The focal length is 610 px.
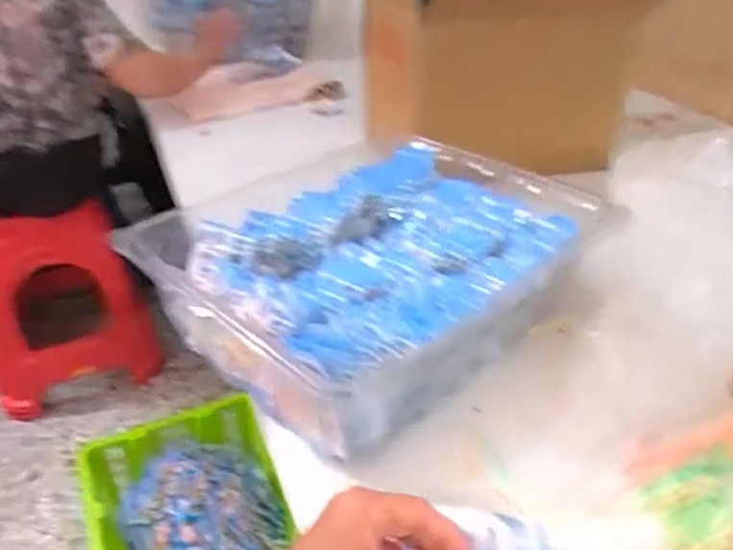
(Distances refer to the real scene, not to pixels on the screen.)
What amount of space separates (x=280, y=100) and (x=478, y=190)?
0.642 metres

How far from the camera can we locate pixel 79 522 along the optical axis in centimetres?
118.1

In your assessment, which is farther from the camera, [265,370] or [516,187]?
[516,187]

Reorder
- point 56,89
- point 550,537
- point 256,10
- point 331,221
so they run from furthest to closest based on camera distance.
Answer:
point 256,10
point 56,89
point 331,221
point 550,537

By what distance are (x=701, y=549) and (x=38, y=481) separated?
47.72 inches

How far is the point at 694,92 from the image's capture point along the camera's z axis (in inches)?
54.88

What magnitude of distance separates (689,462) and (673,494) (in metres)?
0.040

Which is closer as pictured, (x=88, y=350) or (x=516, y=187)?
(x=516, y=187)

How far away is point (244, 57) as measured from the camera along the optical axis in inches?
50.58

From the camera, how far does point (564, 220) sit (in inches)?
26.08

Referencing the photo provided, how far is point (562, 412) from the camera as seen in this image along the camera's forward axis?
58.6 cm

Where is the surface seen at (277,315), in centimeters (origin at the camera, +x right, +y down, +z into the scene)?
(-7.8, 3.5, 53.2)

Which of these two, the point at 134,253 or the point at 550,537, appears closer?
the point at 550,537

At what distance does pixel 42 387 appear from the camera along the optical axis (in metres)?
1.355

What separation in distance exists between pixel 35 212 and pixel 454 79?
788 mm

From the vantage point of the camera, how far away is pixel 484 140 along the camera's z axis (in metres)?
1.295

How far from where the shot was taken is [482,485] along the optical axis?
51.6cm

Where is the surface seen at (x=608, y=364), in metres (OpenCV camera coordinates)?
(0.242, 0.090, 0.613)

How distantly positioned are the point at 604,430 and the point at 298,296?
1.024 feet

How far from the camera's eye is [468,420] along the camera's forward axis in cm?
57.5

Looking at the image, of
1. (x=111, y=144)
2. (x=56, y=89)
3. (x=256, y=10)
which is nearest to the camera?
(x=56, y=89)

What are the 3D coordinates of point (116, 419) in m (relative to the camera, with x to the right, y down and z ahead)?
(-0.557, 0.323, 1.367)

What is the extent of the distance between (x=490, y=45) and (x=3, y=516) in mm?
1246
